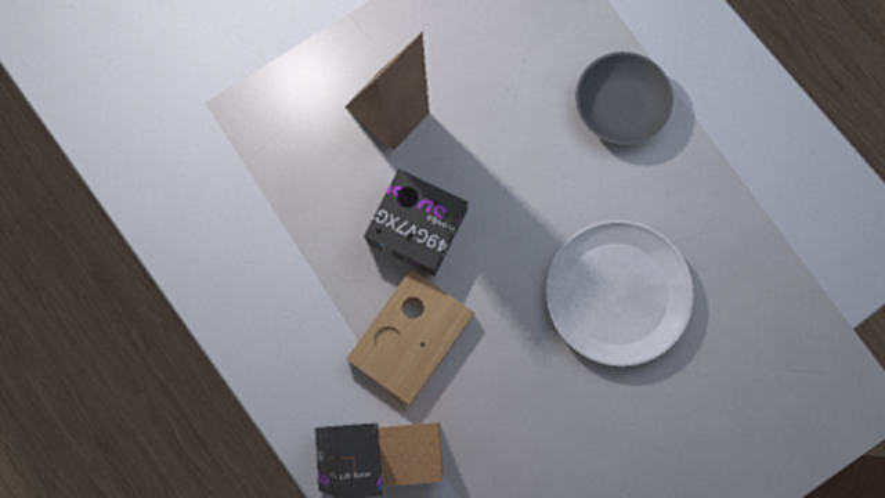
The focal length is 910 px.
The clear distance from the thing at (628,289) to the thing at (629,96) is 7.1 cm.
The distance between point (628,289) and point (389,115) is 27.4 cm.
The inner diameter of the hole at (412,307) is 2.1 cm.
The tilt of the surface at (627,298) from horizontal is 0°.
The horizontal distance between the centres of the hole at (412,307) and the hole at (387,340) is 3.7 cm.
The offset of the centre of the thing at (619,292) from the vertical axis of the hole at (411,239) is 19.4 cm.
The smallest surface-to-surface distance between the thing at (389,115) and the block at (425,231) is 2.9 cm.
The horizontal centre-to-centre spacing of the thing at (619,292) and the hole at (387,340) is 21.6 cm.
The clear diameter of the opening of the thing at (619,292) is 13.0 cm.
